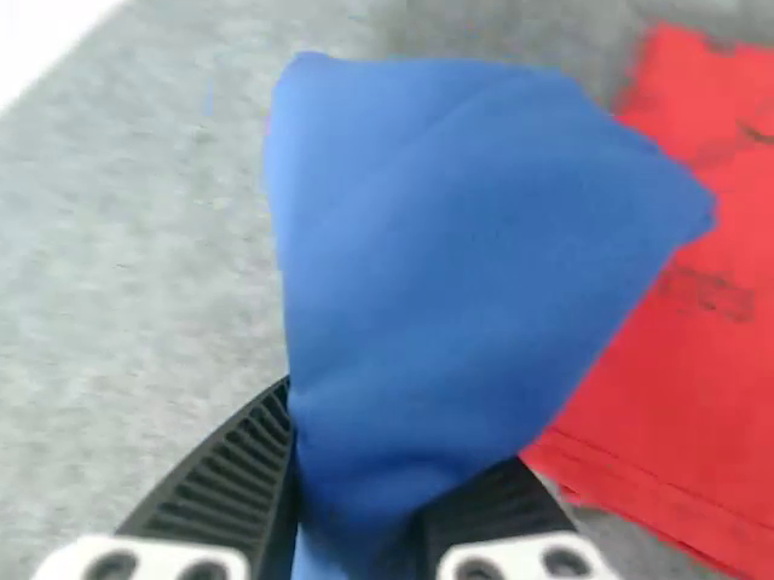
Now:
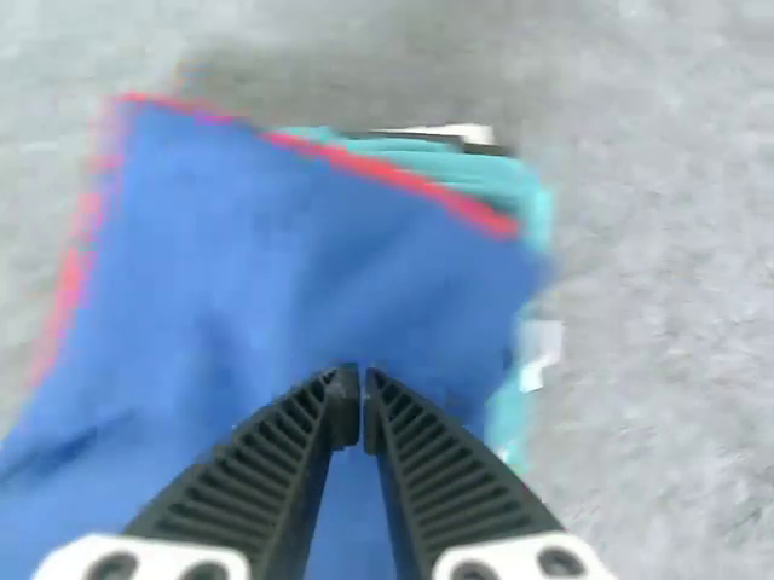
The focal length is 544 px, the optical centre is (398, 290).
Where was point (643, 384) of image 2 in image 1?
out of view
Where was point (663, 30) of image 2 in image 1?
out of view
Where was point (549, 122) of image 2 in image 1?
out of view
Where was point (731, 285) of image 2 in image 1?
out of view
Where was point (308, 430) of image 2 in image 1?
on the gripper
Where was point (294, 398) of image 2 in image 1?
on the gripper
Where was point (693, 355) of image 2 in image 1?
out of view
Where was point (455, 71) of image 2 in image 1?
out of view
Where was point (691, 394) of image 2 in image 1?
out of view
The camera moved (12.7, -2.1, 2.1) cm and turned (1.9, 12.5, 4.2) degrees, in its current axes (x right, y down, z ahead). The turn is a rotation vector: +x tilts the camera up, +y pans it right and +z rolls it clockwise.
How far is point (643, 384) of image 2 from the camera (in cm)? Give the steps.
In image 1: out of view, so can't triangulate
Estimated depth ≈ 23.4 cm
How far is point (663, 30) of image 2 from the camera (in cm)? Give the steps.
In image 1: out of view, so can't triangulate
Estimated depth ≈ 23.6 cm
